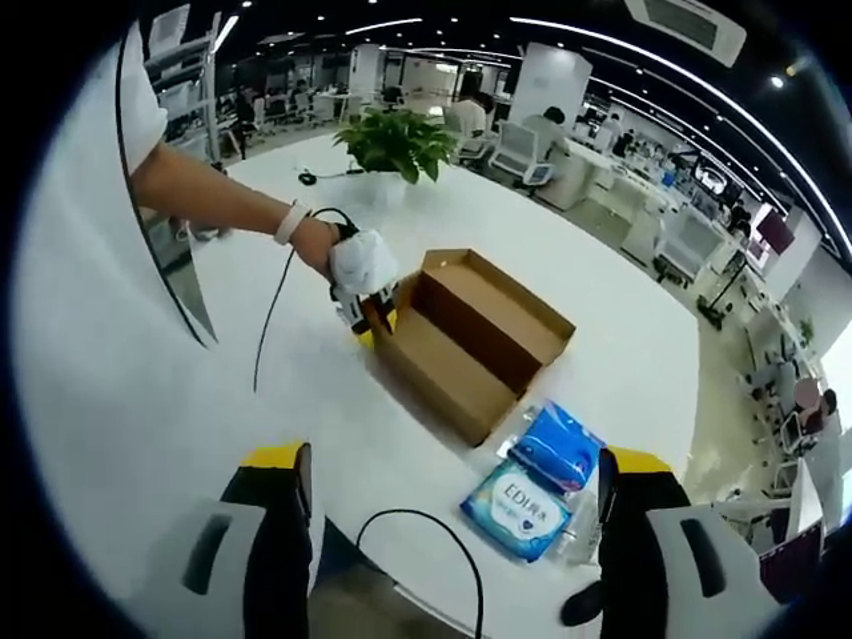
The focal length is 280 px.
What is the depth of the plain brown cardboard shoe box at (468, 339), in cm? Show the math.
Physical size ≈ 30.1 cm
Edges: (402, 281), (526, 389)
Apparent size = √((526 - 402)² + (389 - 281)²) = 164 px
Distance from the camera = focal length · physical size / apparent size = 280 · 30.1 / 164 = 51.4 cm
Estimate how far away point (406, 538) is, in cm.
30.8
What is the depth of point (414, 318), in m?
0.564
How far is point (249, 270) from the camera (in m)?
0.584
